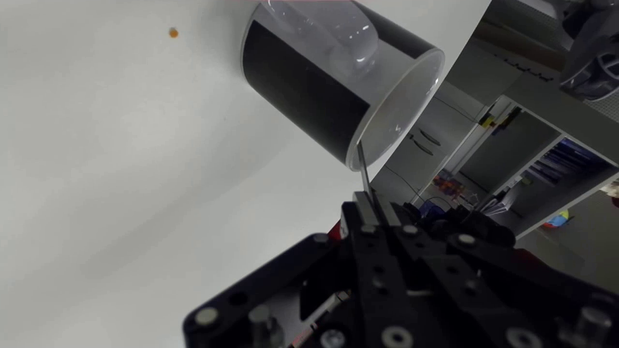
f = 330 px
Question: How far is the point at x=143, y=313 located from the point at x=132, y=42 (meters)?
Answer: 0.307 meters

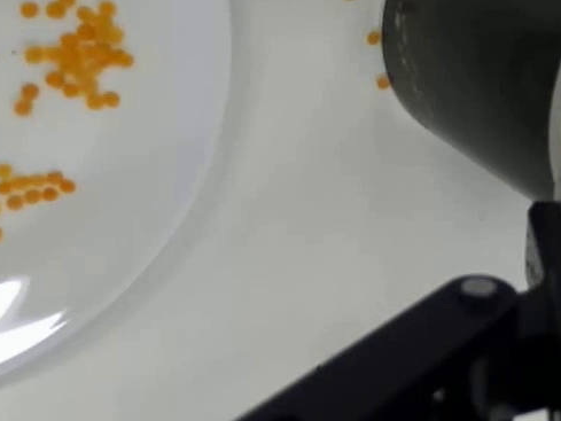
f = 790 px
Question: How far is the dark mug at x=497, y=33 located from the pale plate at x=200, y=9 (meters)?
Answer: 0.081 meters

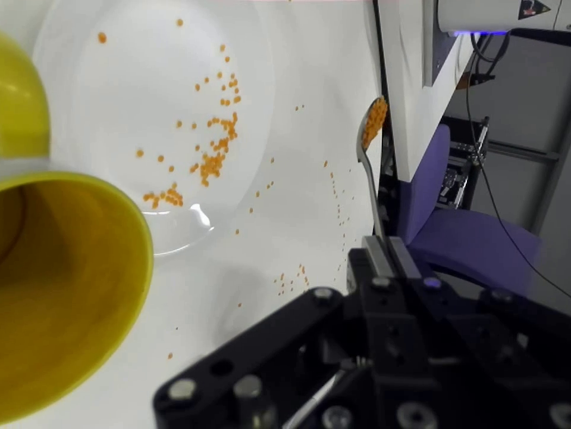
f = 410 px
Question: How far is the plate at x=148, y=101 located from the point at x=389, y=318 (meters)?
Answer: 0.205 meters

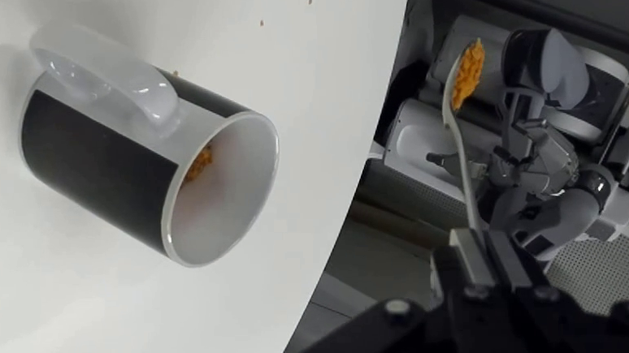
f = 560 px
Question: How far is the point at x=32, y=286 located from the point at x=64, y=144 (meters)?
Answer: 0.114 meters

